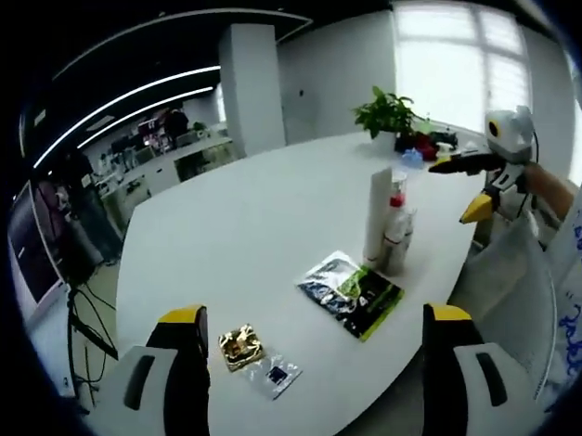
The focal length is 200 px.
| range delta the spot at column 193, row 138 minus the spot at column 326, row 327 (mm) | 2716 |
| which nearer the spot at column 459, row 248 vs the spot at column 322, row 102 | spot at column 459, row 248 |
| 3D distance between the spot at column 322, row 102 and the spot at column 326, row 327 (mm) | 2986 |
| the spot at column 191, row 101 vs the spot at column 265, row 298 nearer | spot at column 265, row 298 |
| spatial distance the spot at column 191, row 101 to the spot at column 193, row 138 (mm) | 1936 |
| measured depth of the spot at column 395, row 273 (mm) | 312 |
